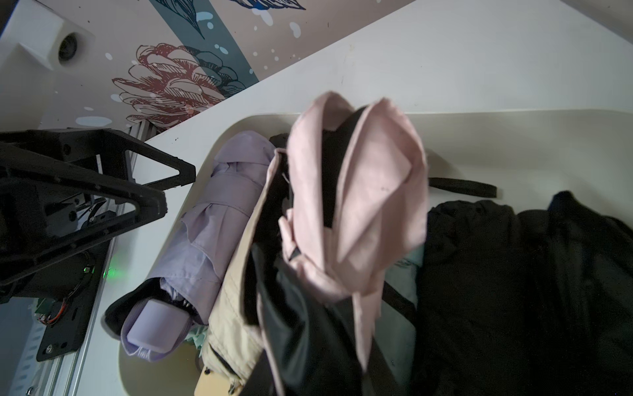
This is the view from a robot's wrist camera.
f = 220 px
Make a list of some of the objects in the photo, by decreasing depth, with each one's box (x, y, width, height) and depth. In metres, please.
- light blue fabric item: [375, 245, 49, 145]; 0.141 m
- black folded fabric: [410, 201, 119, 194]; 0.138 m

